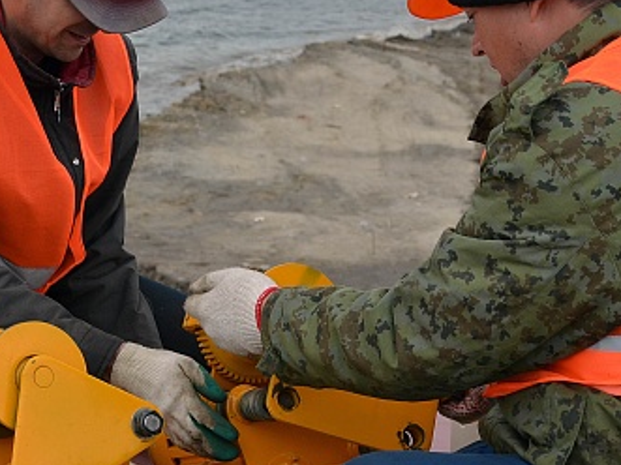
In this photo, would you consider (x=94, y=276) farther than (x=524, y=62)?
Yes

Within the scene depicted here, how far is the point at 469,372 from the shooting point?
98.8 inches

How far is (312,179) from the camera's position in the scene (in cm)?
1341

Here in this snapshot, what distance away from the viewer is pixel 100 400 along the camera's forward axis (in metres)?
2.69

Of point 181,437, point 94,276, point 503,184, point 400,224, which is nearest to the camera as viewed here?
point 503,184

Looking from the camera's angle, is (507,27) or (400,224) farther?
(400,224)

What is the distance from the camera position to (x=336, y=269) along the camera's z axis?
35.8 ft

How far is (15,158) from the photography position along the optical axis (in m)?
3.16

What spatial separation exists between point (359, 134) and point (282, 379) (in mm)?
12427

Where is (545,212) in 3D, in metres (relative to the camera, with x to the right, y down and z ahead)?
(0.36, -0.03, 2.39)

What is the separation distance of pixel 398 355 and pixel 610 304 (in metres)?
0.36

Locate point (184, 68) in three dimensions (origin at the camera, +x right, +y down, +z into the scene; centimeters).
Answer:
(-151, -197, 1881)

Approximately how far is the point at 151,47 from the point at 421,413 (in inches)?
673

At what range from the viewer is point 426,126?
15.4 m

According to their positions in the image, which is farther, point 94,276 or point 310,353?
point 94,276

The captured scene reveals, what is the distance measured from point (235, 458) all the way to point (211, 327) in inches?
10.6

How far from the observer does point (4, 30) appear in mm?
3202

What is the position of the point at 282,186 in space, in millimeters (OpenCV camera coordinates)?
(-238, -386, 13171)

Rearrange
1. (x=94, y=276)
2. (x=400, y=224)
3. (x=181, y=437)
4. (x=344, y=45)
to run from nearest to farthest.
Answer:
(x=181, y=437)
(x=94, y=276)
(x=400, y=224)
(x=344, y=45)

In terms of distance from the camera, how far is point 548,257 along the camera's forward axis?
7.83ft

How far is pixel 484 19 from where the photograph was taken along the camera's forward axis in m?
2.67

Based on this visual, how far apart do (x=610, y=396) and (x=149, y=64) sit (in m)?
16.8

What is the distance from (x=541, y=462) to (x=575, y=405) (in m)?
0.12
